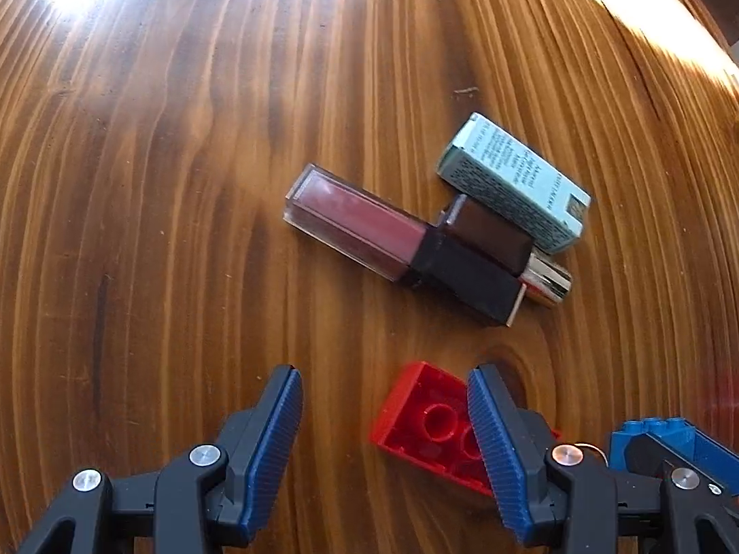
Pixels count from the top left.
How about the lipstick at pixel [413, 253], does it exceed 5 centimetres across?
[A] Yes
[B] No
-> [B]
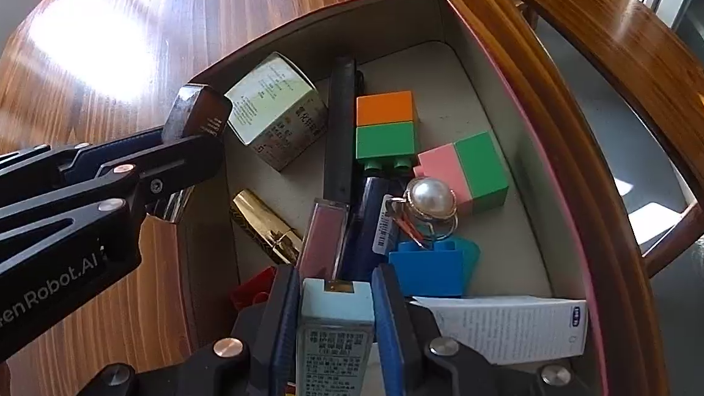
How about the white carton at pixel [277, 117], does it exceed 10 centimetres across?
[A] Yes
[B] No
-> [B]
